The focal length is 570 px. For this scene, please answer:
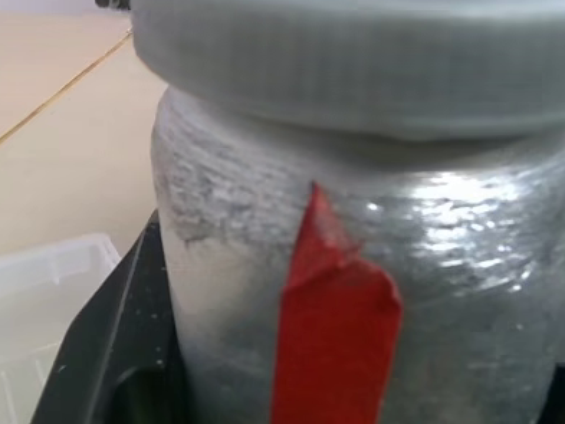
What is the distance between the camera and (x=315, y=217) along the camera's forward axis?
56 mm

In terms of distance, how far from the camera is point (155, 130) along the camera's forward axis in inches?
2.45

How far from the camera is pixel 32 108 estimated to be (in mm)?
433

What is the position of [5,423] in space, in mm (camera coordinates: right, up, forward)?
(-102, -78, 209)

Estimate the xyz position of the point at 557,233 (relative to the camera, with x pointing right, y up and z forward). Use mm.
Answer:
(29, -2, 60)

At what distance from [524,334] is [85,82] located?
48.0cm

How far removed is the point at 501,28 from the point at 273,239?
29 mm

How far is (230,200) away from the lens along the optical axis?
0.188ft

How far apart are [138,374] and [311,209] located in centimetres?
2.5

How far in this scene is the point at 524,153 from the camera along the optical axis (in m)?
0.057

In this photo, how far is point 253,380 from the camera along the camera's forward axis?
0.059 meters

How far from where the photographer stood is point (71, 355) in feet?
0.204

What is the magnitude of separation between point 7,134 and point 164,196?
0.385 meters

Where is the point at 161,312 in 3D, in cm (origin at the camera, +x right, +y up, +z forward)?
(-1.4, -1.1, 6.5)

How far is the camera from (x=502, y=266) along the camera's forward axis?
58mm

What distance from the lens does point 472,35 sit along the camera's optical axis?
1.97 inches

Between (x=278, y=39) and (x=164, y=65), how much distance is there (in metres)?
0.013
